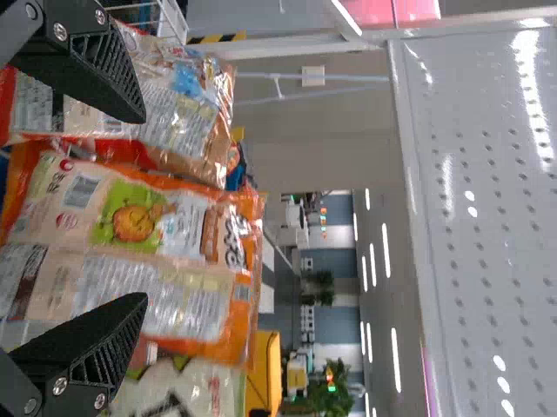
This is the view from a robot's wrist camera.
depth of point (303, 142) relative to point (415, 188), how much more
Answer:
About 1408 mm.
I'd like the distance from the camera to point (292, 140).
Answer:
About 1703 mm.
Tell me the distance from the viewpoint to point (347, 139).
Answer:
About 1715 mm.
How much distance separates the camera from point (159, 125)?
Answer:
About 329 mm.
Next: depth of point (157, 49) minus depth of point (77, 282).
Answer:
About 102 mm.
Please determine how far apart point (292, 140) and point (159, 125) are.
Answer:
About 1406 mm.
